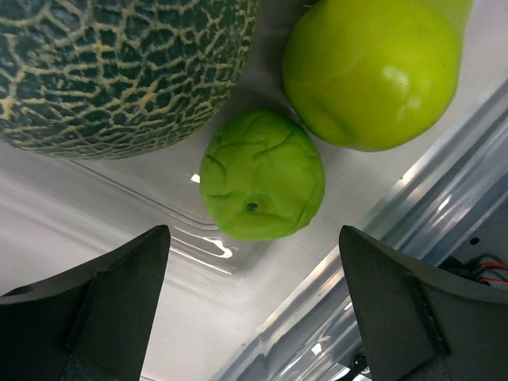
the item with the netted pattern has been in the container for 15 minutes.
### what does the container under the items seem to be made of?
clear plastic

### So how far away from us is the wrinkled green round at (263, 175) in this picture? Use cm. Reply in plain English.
Approximately 13.5 cm.

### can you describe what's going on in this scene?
a gripper with two dark fingers is held over a clear container with some green, produce-like items in it. there's a big dark green one with a pale netted pattern, a shiny yellow-green one, and a smaller wrinkled bright green one between them. some red and black wires show at the right edge.

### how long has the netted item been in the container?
15 minutes

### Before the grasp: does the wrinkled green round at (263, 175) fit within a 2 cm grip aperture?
no

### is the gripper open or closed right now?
open

